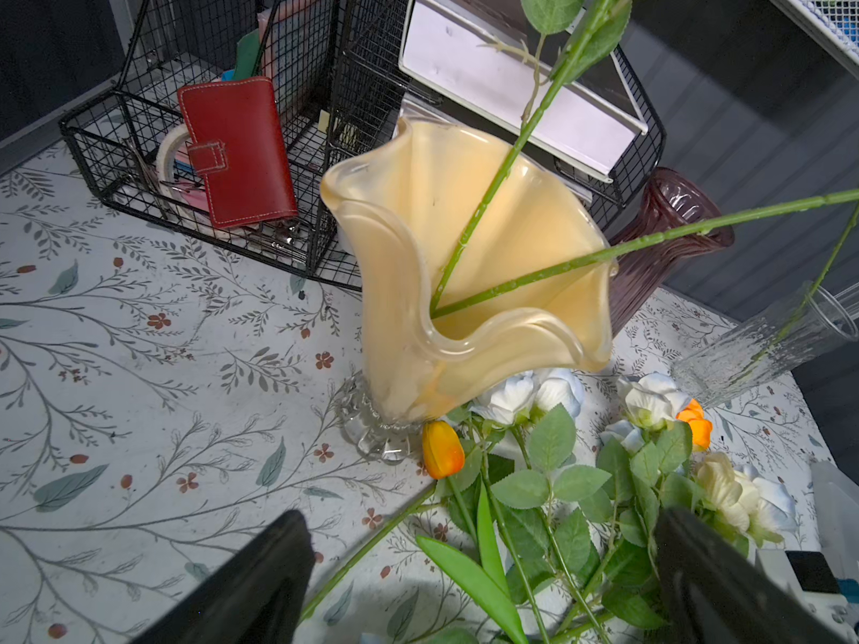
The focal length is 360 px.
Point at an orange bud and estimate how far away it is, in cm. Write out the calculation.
Position in the image: (443, 448)
Endpoints: (423, 453), (460, 444)
Apparent size = √((460 - 423)² + (453 - 444)²) = 38 px
True size ≈ 3.2 cm
Distance = focal length × true size / apparent size = 360 × 3.2 / 38 = 30.3 cm
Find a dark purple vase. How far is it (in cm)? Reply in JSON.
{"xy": [639, 280], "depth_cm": 37.6}
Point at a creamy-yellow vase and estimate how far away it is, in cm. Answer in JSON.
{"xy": [403, 193], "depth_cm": 18.4}
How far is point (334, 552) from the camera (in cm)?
26.3
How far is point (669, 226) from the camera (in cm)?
32.1
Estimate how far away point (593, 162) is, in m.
0.275
